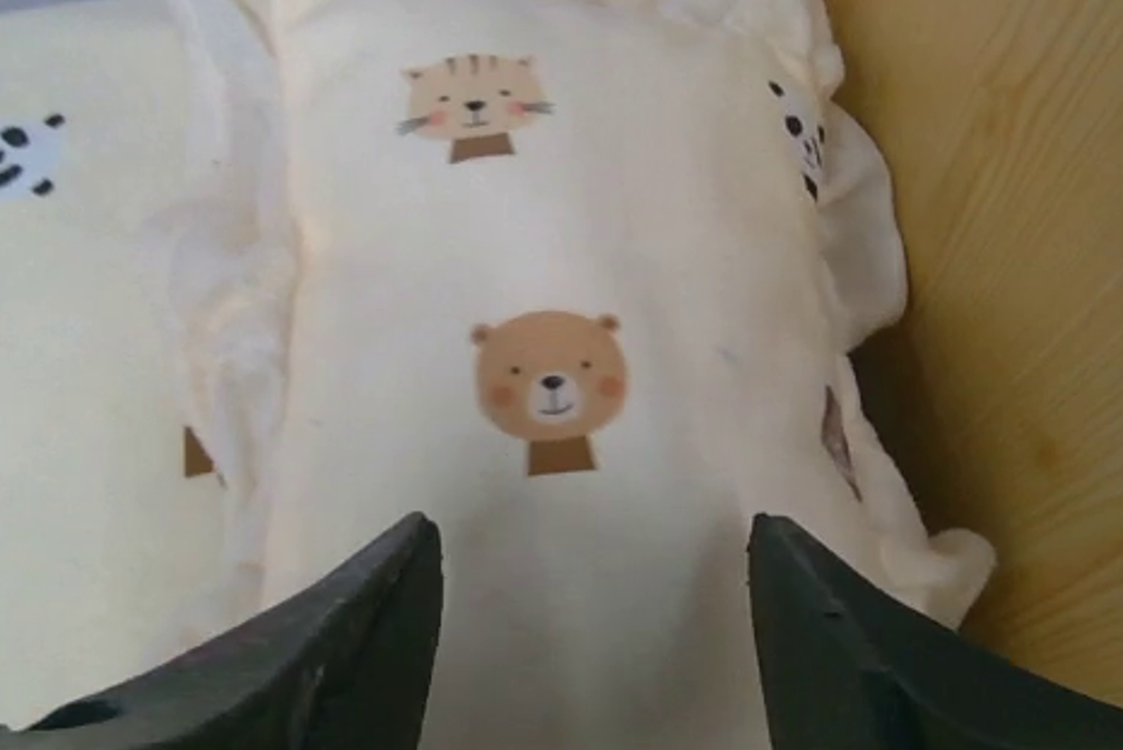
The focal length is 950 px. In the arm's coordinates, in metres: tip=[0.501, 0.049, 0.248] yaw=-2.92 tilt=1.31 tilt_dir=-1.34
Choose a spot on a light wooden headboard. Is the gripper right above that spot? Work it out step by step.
Light wooden headboard: at (1059, 227)
Spot straight below the gripper: (602, 541)
Offset right in the picture ≈ 0.084 m
Offset up in the picture ≈ 0.058 m
Picture right, in the arm's axes = (cos(yaw), sin(yaw)) = (cos(-2.92), sin(-2.92)) = (-0.976, -0.220)
Picture up, in the arm's axes = (-sin(yaw), cos(yaw)) = (0.220, -0.976)
Move = offset right × picture right + offset up × picture up = 0.084 × (-0.976, -0.220) + 0.058 × (0.220, -0.976) = (-0.069, -0.075) m
Target = tip + move = (0.501, 0.049) + (-0.069, -0.075) = (0.432, -0.026) m
Length of the move = √((-0.069)² + (-0.075)²) = 0.102 m
Lined up (within 0.02 m)? 0.102 ≥ 0.02, so no
